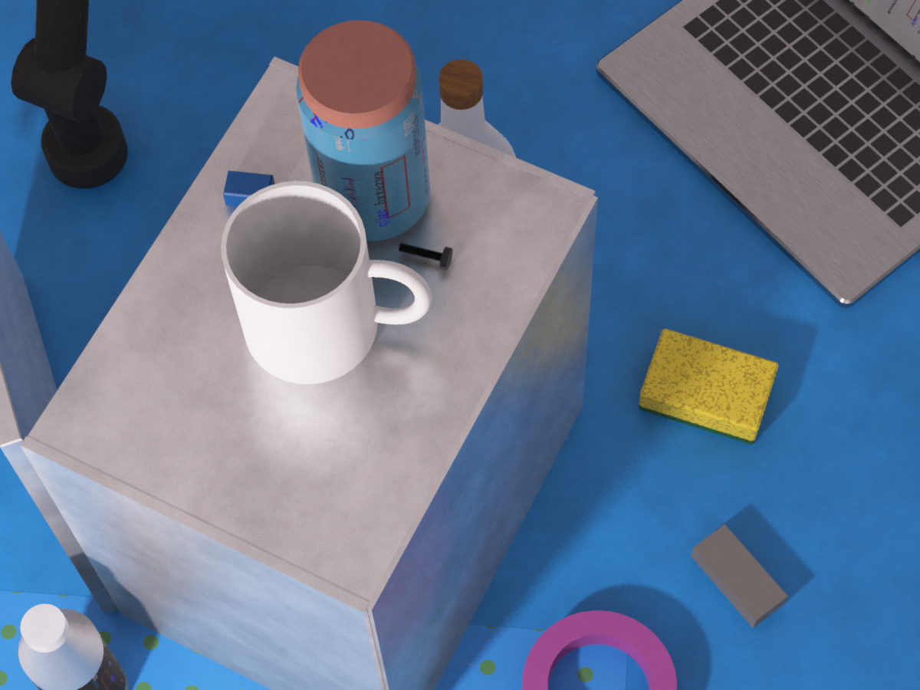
What depth would a depth sensor at the camera report for the bolt @ (x=429, y=254), in metres? Leave out the unit.
Answer:
1.20
What distance is there between the spot at (x=149, y=586) and the bolt @ (x=429, y=254), in metres? Leave out the unit.
Answer:
0.32
Verify: the mug @ (x=303, y=265) has smaller depth from the camera than the spot at (x=589, y=343). Reply YES or NO.
Answer:
YES
